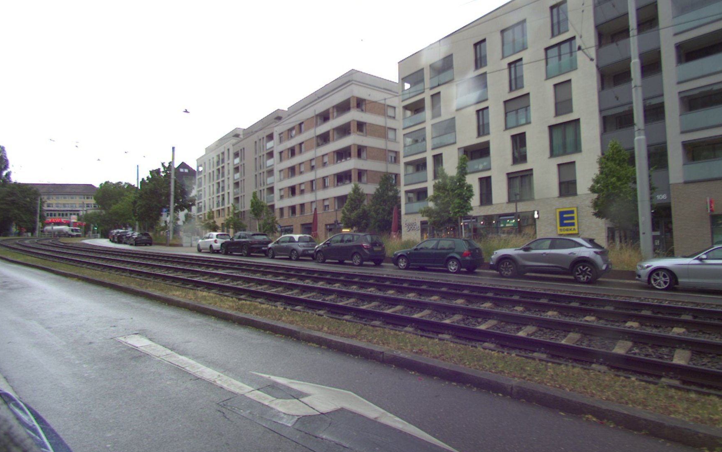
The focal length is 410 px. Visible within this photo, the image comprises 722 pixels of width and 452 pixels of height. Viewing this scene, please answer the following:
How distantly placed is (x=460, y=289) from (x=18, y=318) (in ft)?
31.1

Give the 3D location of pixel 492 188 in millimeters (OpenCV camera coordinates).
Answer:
(12751, -3540, 39828)

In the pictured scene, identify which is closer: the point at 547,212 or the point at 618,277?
the point at 618,277

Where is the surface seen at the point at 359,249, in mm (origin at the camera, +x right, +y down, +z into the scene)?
(-68, 1110, 19862)

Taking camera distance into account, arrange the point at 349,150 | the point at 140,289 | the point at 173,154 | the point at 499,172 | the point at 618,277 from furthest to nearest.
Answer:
the point at 349,150 → the point at 173,154 → the point at 499,172 → the point at 618,277 → the point at 140,289

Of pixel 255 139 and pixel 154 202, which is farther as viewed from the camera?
pixel 255 139

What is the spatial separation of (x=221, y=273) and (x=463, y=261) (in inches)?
376

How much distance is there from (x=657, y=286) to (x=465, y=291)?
6.26 m

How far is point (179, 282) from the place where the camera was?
38.8 ft

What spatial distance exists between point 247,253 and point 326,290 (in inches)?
671

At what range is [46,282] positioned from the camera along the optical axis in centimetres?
1221

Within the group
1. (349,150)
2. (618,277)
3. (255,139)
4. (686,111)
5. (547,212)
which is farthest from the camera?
(255,139)

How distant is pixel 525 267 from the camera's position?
14.9 metres

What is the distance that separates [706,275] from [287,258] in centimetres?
1867

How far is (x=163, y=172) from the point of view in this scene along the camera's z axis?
47.6m

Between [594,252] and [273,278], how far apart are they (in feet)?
35.3

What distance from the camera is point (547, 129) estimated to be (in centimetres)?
3013

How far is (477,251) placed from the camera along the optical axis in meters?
16.8

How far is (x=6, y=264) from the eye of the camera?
759 inches

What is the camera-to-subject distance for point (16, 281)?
1239 cm

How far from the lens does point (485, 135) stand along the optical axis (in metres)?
33.9

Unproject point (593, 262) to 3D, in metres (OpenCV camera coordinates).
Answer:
(7.62, 1.17, 13.52)

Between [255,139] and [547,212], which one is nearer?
[547,212]
